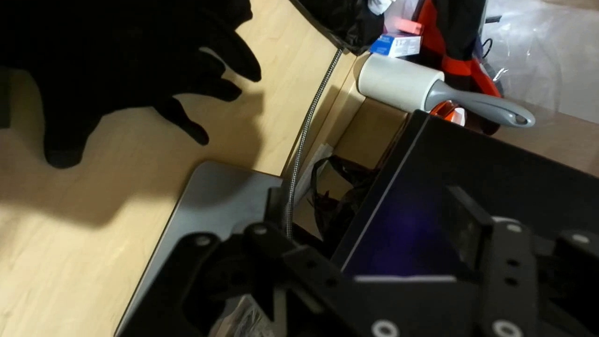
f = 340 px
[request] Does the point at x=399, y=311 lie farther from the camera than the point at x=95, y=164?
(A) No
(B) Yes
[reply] (A)
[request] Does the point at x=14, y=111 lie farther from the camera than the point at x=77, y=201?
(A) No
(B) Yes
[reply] (A)
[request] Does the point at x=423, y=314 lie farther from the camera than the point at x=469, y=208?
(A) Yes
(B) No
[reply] (B)
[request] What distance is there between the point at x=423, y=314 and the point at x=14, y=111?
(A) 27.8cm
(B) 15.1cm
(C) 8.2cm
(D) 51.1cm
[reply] (A)
